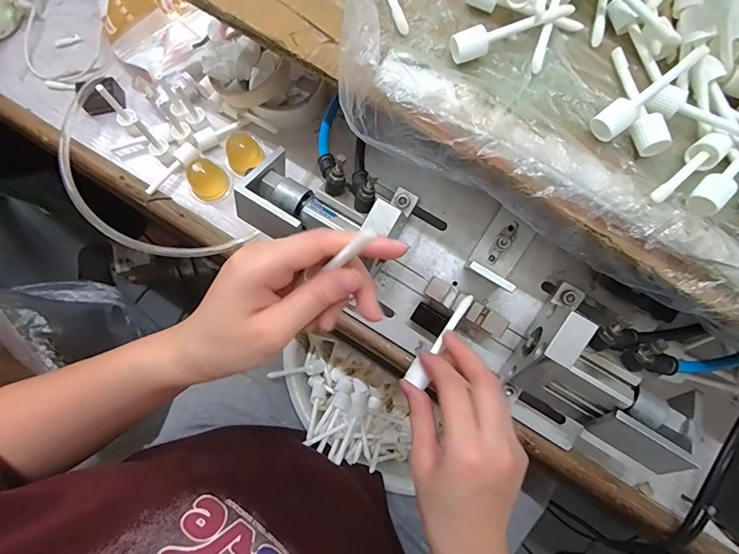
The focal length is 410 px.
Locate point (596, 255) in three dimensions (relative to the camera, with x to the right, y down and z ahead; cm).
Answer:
(14.8, -1.4, 26.6)

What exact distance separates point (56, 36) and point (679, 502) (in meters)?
0.79

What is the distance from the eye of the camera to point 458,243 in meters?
0.36

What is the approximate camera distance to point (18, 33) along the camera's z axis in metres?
0.45

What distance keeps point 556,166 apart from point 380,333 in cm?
20.1

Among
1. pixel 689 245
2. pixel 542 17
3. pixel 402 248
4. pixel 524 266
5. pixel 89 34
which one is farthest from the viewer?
pixel 89 34

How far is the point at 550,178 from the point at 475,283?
0.13 metres

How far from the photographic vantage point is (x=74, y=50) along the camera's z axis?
0.46 m

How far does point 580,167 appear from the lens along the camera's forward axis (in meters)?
0.25

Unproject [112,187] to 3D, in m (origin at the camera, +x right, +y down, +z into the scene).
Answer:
(-0.263, -0.091, 0.416)

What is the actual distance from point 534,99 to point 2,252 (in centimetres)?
150.3

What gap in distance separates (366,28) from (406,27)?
0.159 ft

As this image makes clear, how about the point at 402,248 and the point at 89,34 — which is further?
the point at 89,34

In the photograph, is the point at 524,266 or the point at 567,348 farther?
the point at 524,266

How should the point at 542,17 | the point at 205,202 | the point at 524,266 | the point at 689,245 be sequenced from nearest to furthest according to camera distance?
the point at 689,245, the point at 542,17, the point at 524,266, the point at 205,202

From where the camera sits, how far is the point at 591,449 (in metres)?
0.36

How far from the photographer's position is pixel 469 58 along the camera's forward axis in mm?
277

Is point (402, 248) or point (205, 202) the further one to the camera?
point (205, 202)

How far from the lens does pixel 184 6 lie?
0.45 meters

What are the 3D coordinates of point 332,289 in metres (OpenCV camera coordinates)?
(-0.020, 0.007, 0.220)

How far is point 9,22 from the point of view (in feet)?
1.48

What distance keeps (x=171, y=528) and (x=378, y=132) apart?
10.42 inches

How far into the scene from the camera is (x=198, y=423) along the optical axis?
0.47 m
